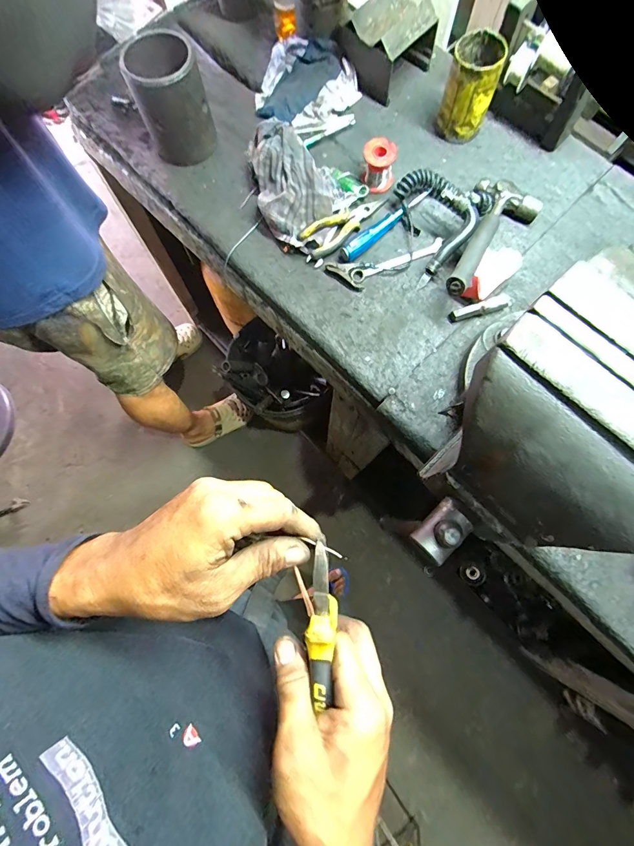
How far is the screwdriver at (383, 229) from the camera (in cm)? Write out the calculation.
Edges: (342, 262), (427, 190)
Real size across the line of sight ≈ 17.9 cm
Size in pixels = sqrt((427 - 342)^2 + (262 - 190)^2) = 111 px
Focal length ≈ 370 px
Depth = focal length * real size / size in pixels = 370 * 17.9 / 111 = 59.7 cm
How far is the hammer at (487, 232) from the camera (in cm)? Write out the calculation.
Edges: (509, 187), (456, 295)
Real size across the line of sight ≈ 17.8 cm
Size in pixels = sqrt((509 - 456)^2 + (295 - 187)^2) = 120 px
Depth = focal length * real size / size in pixels = 370 * 17.8 / 120 = 54.9 cm
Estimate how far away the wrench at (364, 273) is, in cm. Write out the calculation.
Edges: (325, 271), (442, 243)
Real size across the line of sight ≈ 18.9 cm
Size in pixels = sqrt((442 - 325)^2 + (271 - 243)^2) = 120 px
Depth = focal length * real size / size in pixels = 370 * 18.9 / 120 = 58.3 cm
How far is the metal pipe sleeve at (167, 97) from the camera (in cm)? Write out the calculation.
Edges: (143, 32), (203, 161)
Real size across the line of sight ≈ 23.2 cm
Size in pixels = sqrt((203 - 143)^2 + (161 - 32)^2) = 142 px
Depth = focal length * real size / size in pixels = 370 * 23.2 / 142 = 60.5 cm
